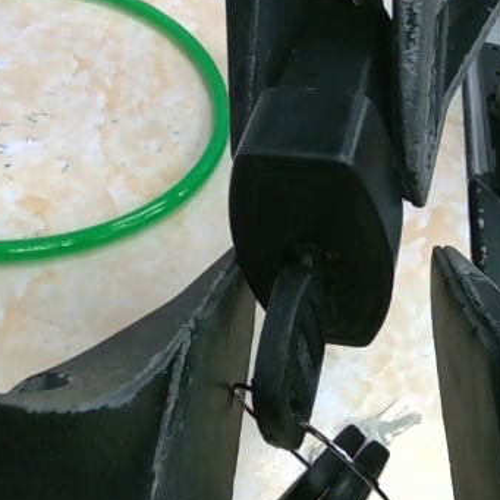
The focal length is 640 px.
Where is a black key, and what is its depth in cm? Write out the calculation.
Location: (286, 365)
Opposite edges: (272, 445), (307, 268)
Apparent size = sqrt((307 - 272)**2 + (445 - 268)**2) = 180 px
True size ~ 2.9 cm
Distance from the camera = focal length * true size / apparent size = 640 * 2.9 / 180 = 10.3 cm
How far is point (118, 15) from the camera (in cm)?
52.6
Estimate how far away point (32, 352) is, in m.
0.319
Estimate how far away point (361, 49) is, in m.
0.116
